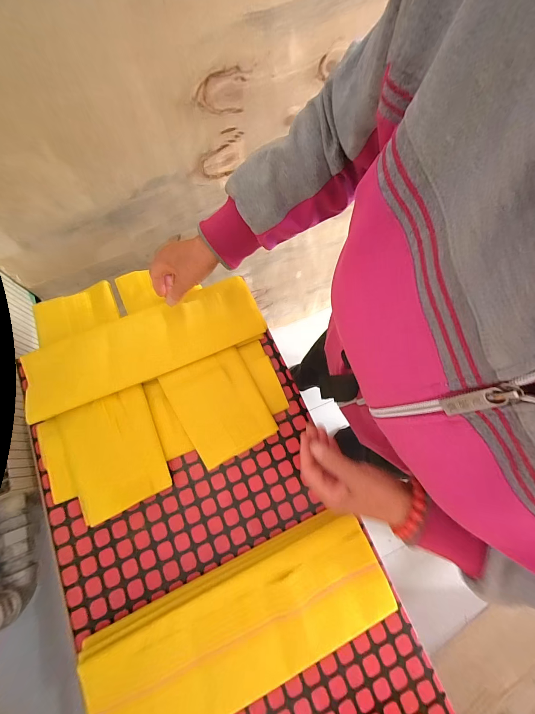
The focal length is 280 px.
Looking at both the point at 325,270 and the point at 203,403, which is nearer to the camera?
the point at 203,403

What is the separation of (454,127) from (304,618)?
476 mm

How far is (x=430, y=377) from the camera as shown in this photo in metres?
0.179

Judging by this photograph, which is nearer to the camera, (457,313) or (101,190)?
(457,313)

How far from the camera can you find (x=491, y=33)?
11.4cm

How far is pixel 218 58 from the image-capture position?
1.415 ft

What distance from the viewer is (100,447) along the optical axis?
42.2 centimetres

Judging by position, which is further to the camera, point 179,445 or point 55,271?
point 55,271

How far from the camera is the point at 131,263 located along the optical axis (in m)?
0.685

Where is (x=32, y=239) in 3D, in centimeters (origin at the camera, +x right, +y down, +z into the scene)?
(-46.2, -23.1, 55.8)

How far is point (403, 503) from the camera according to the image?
0.275m

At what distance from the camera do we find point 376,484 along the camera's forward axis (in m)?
0.283

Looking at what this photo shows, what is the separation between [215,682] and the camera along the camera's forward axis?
32.5cm

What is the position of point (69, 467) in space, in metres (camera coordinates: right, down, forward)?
(-0.295, 0.164, 0.422)

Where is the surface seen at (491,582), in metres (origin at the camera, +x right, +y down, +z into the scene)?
(0.200, 0.200, 0.252)

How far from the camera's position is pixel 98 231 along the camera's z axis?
59.2 centimetres

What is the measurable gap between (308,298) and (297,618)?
1037mm

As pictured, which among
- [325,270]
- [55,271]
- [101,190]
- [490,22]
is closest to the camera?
[490,22]

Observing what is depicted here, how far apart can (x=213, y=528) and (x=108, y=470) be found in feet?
0.576

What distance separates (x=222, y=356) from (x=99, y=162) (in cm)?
40.0

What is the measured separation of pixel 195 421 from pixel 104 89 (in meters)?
0.501

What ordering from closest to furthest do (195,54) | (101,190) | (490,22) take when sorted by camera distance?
1. (490,22)
2. (195,54)
3. (101,190)

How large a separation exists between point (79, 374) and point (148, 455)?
0.164 metres
